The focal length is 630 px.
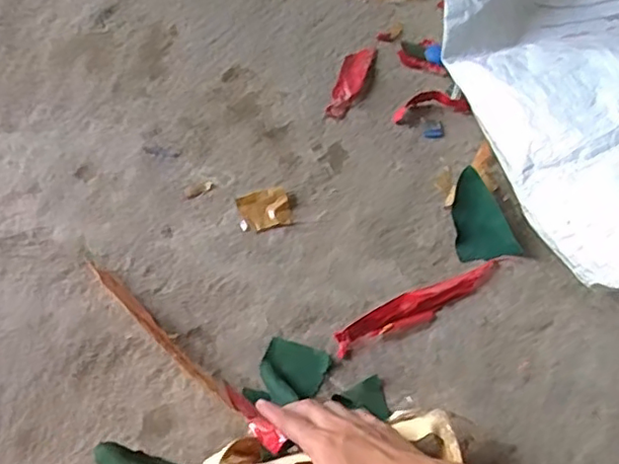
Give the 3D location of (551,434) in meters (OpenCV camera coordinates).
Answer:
(0.201, 0.168, 0.520)

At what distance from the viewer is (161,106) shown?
0.662 metres

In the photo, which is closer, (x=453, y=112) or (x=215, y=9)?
(x=453, y=112)

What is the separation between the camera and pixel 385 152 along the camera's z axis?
0.636m

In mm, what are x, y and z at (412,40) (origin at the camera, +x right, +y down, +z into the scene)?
(115, -215, 700)

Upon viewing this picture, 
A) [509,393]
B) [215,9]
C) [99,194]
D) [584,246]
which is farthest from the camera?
[215,9]

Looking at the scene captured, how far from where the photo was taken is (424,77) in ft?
2.233

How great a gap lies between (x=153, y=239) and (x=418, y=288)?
0.251m

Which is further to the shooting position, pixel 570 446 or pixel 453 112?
pixel 453 112

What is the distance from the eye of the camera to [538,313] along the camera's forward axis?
0.567m

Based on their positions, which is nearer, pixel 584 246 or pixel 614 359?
pixel 584 246

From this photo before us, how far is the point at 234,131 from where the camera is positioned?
0.650 metres

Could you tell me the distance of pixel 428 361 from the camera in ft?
1.771

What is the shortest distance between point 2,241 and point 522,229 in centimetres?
49.1

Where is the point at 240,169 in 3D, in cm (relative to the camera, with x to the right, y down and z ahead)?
(-6.9, -6.3, 63.1)

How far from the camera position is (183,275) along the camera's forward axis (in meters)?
0.576

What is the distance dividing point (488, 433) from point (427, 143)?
11.32 inches

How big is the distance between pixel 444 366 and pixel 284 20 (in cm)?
42.8

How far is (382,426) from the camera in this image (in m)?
0.454

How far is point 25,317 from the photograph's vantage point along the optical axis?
55.7 centimetres

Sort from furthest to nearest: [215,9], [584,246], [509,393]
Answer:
[215,9] > [509,393] > [584,246]

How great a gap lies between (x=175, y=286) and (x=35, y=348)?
13.0 cm

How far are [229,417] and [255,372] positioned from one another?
43 mm
